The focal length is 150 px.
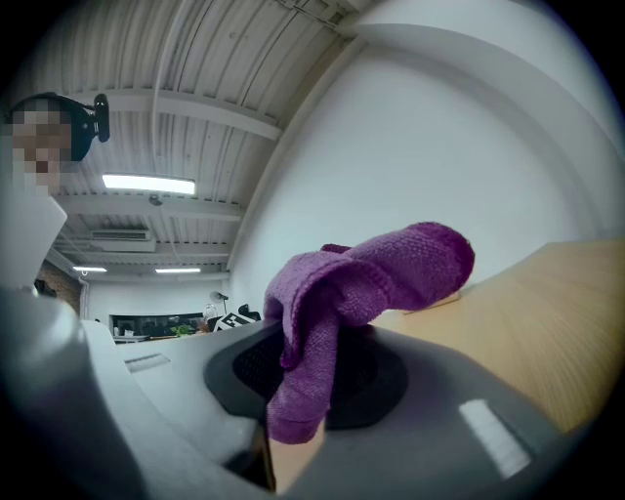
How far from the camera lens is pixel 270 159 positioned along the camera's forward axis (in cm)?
157.9

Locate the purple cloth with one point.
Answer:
(361, 294)

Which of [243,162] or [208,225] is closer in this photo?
[243,162]

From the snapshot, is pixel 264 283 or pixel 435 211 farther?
pixel 264 283

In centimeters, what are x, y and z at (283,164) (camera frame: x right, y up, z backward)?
(-32.3, 90.7, -156.2)

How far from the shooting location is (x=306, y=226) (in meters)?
1.286

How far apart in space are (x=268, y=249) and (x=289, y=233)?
1.784ft

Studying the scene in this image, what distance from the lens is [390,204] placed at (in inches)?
27.87

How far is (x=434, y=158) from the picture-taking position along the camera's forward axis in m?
0.505

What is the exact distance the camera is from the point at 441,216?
507 millimetres

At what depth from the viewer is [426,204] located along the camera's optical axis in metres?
0.560

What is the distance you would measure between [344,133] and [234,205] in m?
2.334

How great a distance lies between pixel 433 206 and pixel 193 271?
189.48 inches

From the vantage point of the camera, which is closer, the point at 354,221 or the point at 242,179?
the point at 354,221

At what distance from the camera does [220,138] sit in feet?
4.686

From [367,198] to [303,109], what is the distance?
1.154m

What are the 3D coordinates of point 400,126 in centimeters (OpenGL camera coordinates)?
(47.6, 63.0, -60.0)

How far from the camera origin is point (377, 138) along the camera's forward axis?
723 millimetres
